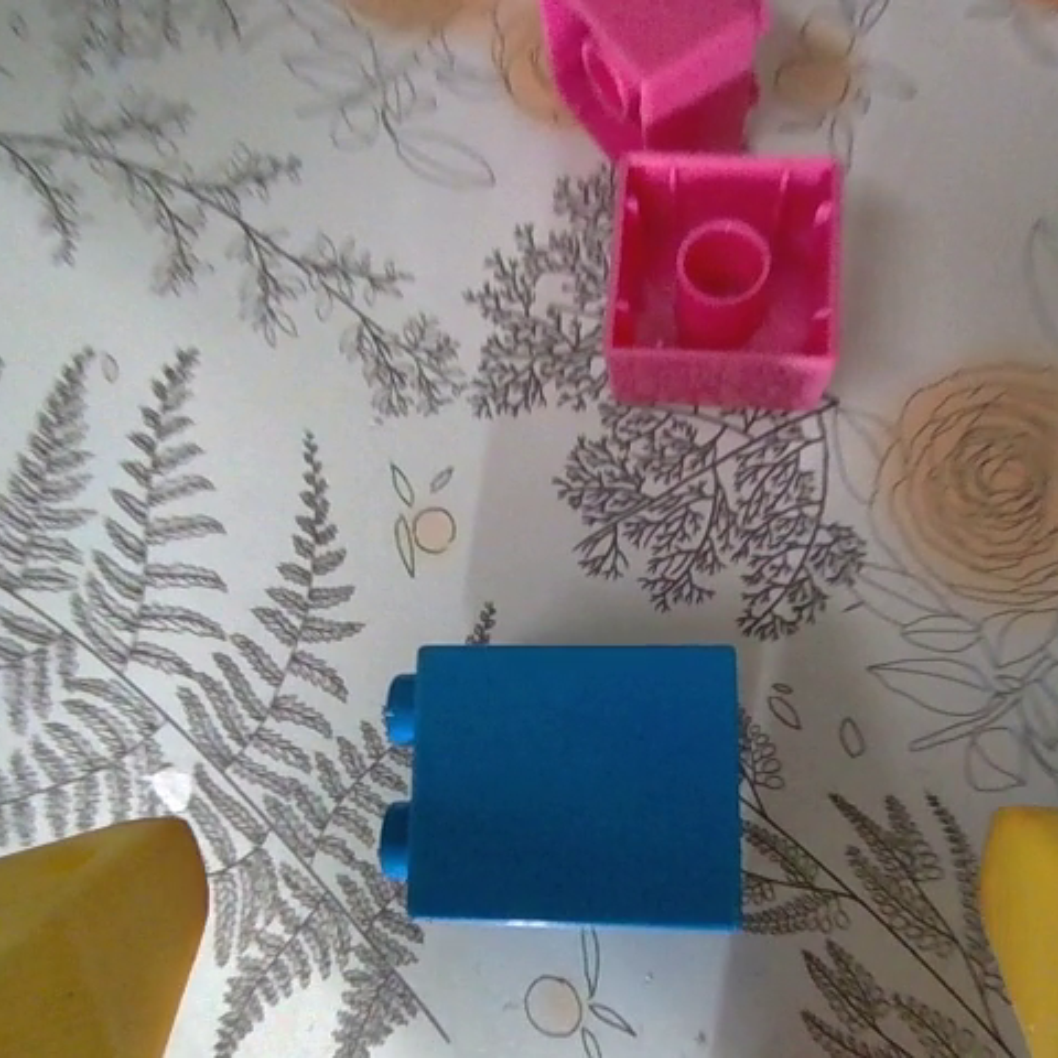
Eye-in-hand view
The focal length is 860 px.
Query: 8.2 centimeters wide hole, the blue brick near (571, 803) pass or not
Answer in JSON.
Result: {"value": true}
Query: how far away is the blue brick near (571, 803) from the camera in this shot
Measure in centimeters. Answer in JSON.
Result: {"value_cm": 9.8}
